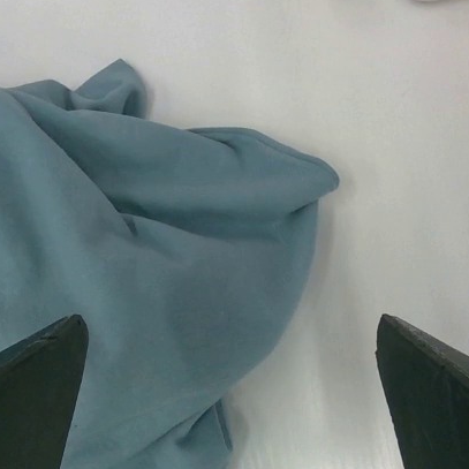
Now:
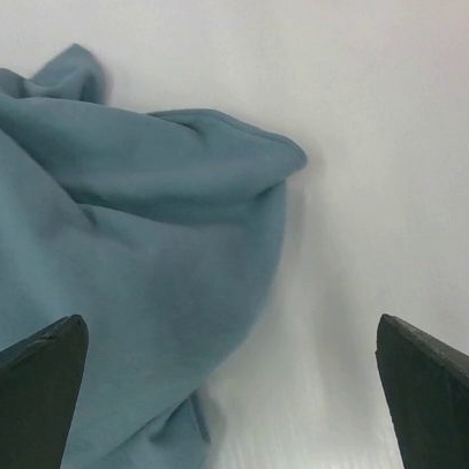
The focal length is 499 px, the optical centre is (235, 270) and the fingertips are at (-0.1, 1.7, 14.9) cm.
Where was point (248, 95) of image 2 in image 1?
[282, 116]
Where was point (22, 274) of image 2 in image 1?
[66, 277]
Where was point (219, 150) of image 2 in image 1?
[255, 168]
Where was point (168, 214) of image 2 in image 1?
[205, 228]
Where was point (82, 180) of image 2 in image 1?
[124, 190]
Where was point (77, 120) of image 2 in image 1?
[122, 133]
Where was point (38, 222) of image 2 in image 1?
[84, 229]
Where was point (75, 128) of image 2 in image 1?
[119, 141]
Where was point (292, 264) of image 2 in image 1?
[319, 281]
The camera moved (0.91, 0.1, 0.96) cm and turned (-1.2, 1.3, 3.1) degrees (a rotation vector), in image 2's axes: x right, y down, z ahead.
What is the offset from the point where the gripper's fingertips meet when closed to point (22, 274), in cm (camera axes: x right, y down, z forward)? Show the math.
In image 1: (66, 277)
Lens distortion: small
Without the rotation = (66, 277) rotated by (1.2, -1.3, -3.1) degrees = (54, 276)
Parallax in x = 54 - 22 = 32 px
Pixels from centre = 54 - 235 = -181 px
Depth = (focal length * move right - pixels from centre * move ahead) / parallax = (499 * 0.91 - (-181) * 0.96) / 32 = (454.09 - (-173.76)) / 32 = 627.85 / 32 = 19.6 cm
Right of the camera = (x - centre x) * depth / focal length = (22 - 235) * 19.6 / 499 = -8.4 cm
Down from the camera = (y - centre y) * depth / focal length = (274 - 270) * 19.6 / 499 = 0.2 cm
Offset = (right, down, depth) - fingertips = (-8.4, 0.2, 19.6) - (-0.1, 1.7, 14.9) = (-8.3, -1.5, 4.7) cm
Is that point where the fingertips would close? no
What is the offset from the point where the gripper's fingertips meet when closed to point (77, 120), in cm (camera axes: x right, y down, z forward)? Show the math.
In image 1: (122, 133)
Lens distortion: small
Without the rotation = (122, 133) rotated by (1.2, -1.3, -3.1) degrees = (102, 128)
Parallax in x = 102 - 77 = 25 px
Pixels from centre = 102 - 235 = -133 px
Depth = (focal length * move right - pixels from centre * move ahead) / parallax = (499 * 0.91 - (-133) * 0.96) / 25 = (454.09 - (-127.68)) / 25 = 581.77 / 25 = 23.3 cm
Right of the camera = (x - centre x) * depth / focal length = (77 - 235) * 23.3 / 499 = -7.4 cm
Down from the camera = (y - centre y) * depth / focal length = (120 - 270) * 23.3 / 499 = -7.0 cm
Offset = (right, down, depth) - fingertips = (-7.4, -7.0, 23.3) - (-0.1, 1.7, 14.9) = (-7.3, -8.7, 8.4) cm
Is that point where the fingertips would close? no
